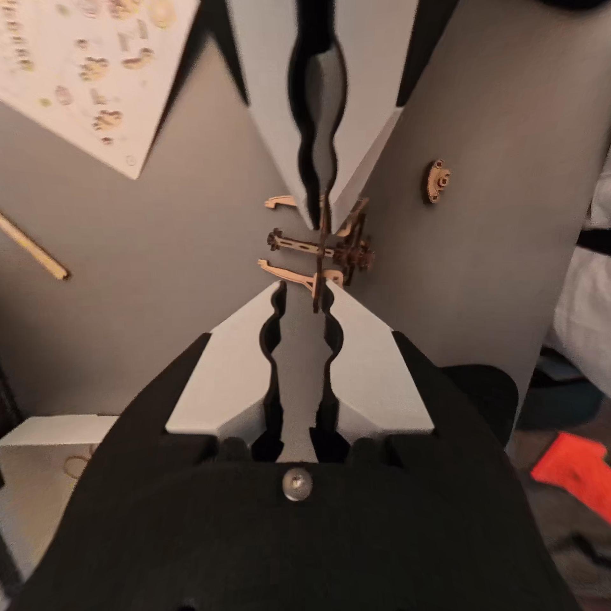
The z-distance from the camera to the small wooden model at (x=298, y=246) is 19.0 centimetres.
The camera's distance to the spot at pixel (x=593, y=452) comes out to 125.2 centimetres.
For the wooden stick at (x=33, y=251) versus the spot at pixel (x=270, y=91), the deeper object is the wooden stick at (x=33, y=251).
In this photo, of the spot at pixel (x=281, y=233) and the spot at pixel (x=427, y=297), the more distant one is the spot at pixel (x=427, y=297).
Relative to the camera, the spot at pixel (x=78, y=467) sits at a depth of 25.8 centimetres.
Weighing the spot at pixel (x=8, y=352) against the spot at pixel (x=294, y=163) for camera distance, the nearer is the spot at pixel (x=294, y=163).
